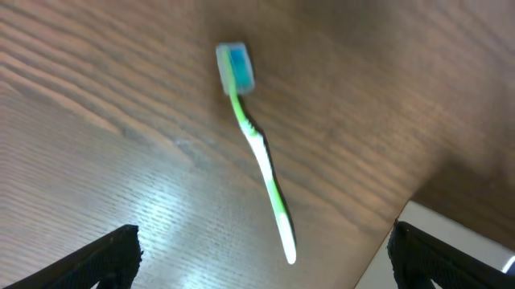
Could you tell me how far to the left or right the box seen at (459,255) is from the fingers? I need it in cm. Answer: My estimate is 5 centimeters to the right.
